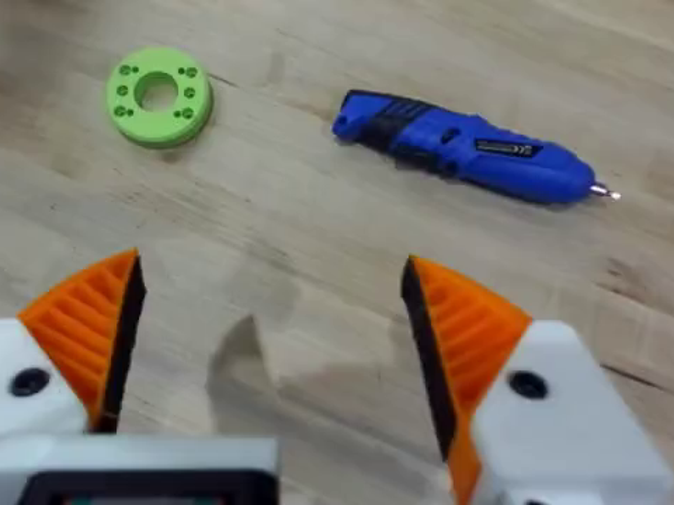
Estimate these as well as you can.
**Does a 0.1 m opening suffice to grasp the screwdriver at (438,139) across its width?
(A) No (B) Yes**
B

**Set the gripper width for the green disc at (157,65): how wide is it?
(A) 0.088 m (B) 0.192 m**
A

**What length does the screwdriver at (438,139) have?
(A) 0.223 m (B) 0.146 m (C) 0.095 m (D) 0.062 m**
A

